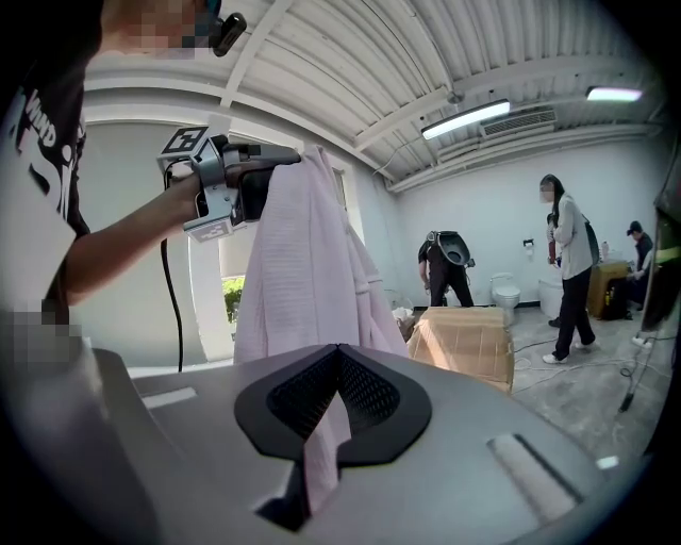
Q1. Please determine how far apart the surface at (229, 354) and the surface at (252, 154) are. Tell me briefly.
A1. Around 1.25 metres, point to point.

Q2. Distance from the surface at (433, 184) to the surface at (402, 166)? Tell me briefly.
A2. Estimated: 0.69 metres.

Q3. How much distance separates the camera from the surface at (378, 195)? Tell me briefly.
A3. Around 2.63 metres.

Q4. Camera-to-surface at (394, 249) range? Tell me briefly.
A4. 2.76 metres from the camera.

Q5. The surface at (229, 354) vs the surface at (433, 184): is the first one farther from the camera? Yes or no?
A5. no

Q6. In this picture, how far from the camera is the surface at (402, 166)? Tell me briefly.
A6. 2.73 metres or so.

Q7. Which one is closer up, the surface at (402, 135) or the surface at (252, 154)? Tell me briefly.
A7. It's the surface at (252, 154).

